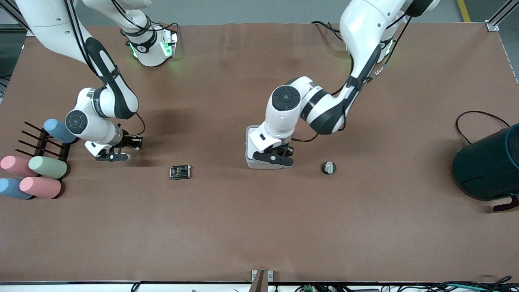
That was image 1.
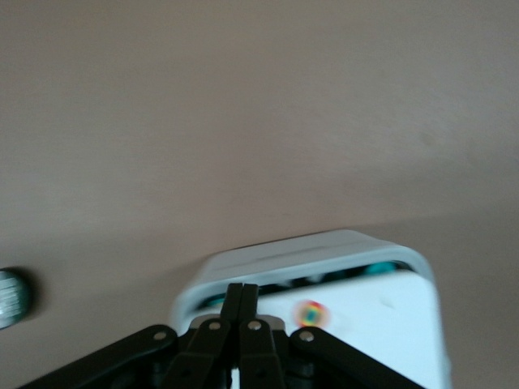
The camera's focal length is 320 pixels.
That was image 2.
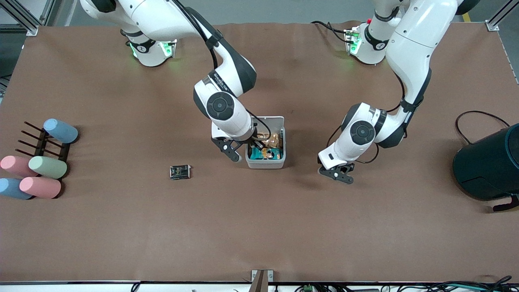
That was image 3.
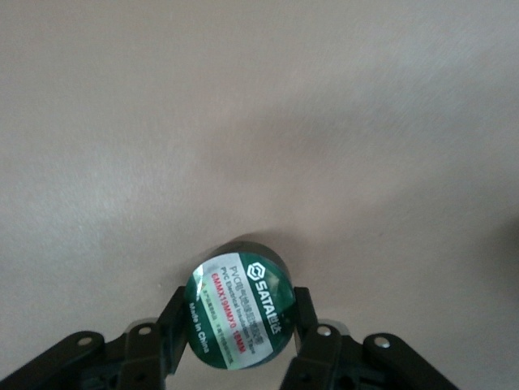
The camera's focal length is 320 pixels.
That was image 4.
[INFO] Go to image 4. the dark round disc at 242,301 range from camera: 14.3 centimetres
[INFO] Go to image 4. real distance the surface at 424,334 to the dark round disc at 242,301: 10.5 centimetres
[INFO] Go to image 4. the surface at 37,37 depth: 15.1 centimetres
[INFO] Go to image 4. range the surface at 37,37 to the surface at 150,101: 6.1 centimetres
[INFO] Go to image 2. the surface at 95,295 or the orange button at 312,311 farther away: The surface at 95,295
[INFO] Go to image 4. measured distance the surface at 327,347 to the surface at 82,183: 13.8 centimetres
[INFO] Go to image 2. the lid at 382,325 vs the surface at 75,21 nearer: The lid at 382,325
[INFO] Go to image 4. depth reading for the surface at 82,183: 15.9 centimetres
